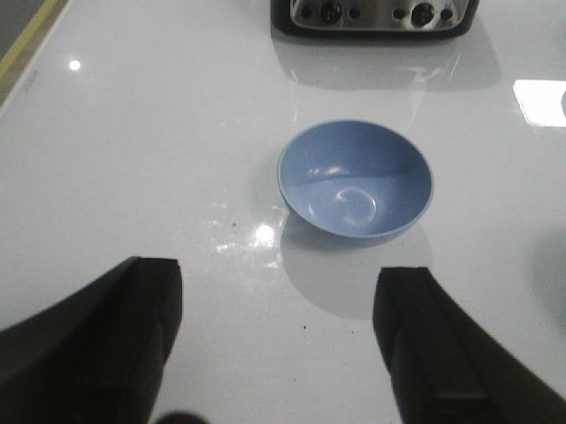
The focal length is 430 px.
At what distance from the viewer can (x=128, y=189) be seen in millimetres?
433

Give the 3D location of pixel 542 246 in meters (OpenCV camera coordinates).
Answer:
(0.233, 0.048, 0.393)

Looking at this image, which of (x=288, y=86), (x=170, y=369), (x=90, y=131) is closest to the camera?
(x=170, y=369)

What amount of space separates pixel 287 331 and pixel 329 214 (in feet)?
0.384

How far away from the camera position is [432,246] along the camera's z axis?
0.394 m

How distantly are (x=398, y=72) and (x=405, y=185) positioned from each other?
20.2cm

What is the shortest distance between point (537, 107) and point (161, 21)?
0.498 m

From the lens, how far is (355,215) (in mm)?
407

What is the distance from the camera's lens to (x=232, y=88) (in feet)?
1.727

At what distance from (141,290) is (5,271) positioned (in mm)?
353

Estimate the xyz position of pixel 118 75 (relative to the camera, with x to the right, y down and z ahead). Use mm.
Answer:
(-204, -145, 541)

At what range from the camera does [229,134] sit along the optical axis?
1.572ft

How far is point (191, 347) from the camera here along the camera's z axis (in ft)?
1.113

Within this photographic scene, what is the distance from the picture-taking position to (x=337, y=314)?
0.355m

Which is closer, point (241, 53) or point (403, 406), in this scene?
point (403, 406)

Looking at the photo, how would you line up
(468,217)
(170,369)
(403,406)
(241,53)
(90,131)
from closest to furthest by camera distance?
(403,406)
(170,369)
(468,217)
(90,131)
(241,53)

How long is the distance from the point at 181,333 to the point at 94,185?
186 millimetres

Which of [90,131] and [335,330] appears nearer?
[335,330]

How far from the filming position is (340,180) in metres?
0.432

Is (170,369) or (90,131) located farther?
(90,131)

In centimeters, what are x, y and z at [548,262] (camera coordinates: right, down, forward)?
(23.2, 6.2, 38.3)

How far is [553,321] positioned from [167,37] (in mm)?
543

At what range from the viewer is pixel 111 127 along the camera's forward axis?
0.486 m
